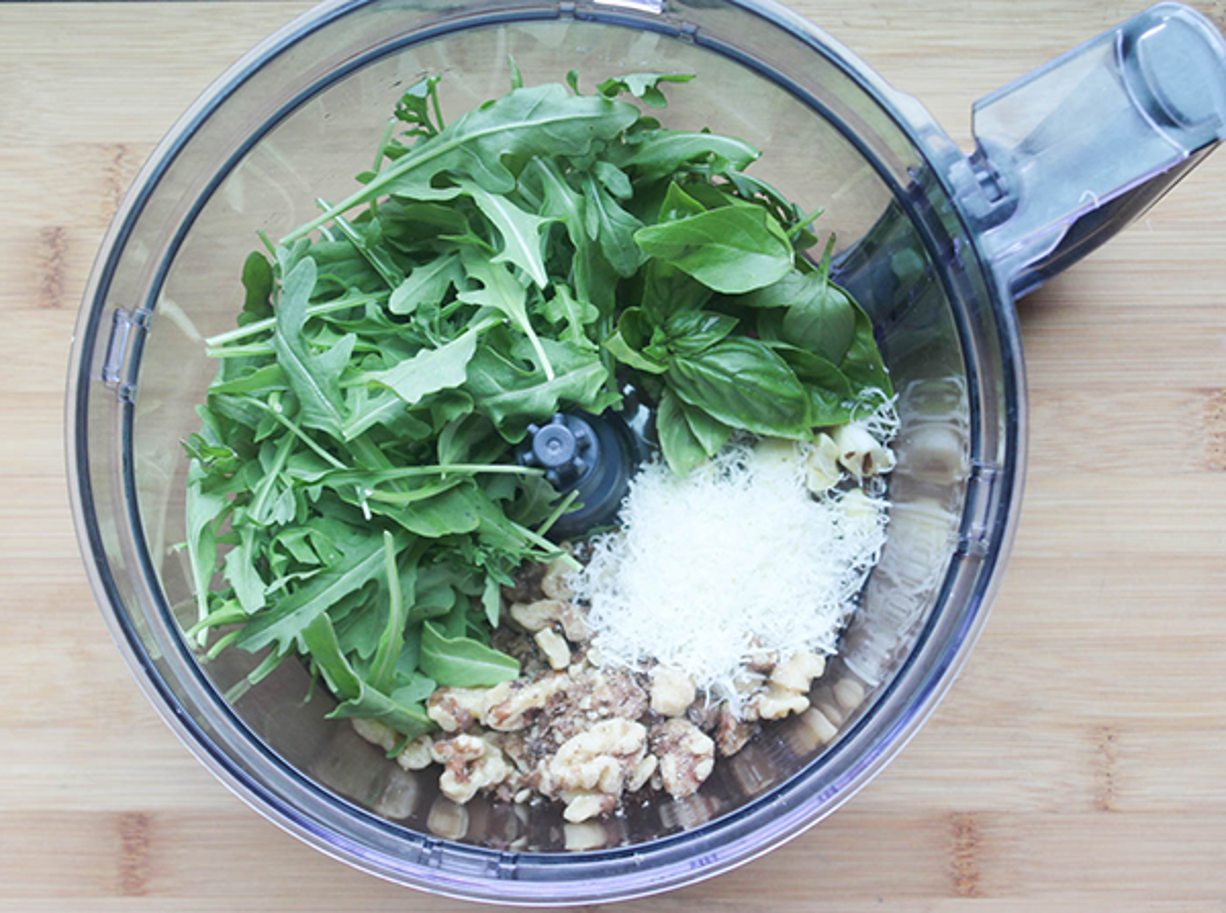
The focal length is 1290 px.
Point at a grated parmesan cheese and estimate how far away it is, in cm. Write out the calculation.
Pixel: (730, 566)
Opposite edges: (591, 619), (885, 505)
Span in the image = sqrt((885 - 591)^2 + (619 - 505)^2) = 315 px
True span: about 8.1 cm
Depth = focal length * true span / span in the image = 1290 * 8.1 / 315 = 33.2 cm
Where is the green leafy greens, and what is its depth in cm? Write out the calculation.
Pixel: (479, 358)
Opposite edges: (191, 634), (755, 156)
Span in the image = sqrt((755 - 191)^2 + (634 - 156)^2) = 739 px
True span: about 18.2 cm
Depth = focal length * true span / span in the image = 1290 * 18.2 / 739 = 31.8 cm
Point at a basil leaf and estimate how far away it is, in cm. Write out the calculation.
Pixel: (722, 248)
Opposite edges: (634, 237), (791, 254)
Span in the image = sqrt((791 - 634)^2 + (254 - 237)^2) = 158 px
True span: about 3.8 cm
Depth = focal length * true span / span in the image = 1290 * 3.8 / 158 = 31.0 cm
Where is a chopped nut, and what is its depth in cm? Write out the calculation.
Pixel: (597, 758)
Opposite edges: (542, 787), (646, 732)
Span in the image = sqrt((646 - 542)^2 + (787 - 732)^2) = 118 px
True span: about 2.9 cm
Depth = focal length * true span / span in the image = 1290 * 2.9 / 118 = 31.7 cm
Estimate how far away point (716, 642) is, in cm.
32.8
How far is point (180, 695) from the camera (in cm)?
31.2
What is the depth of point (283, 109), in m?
0.330
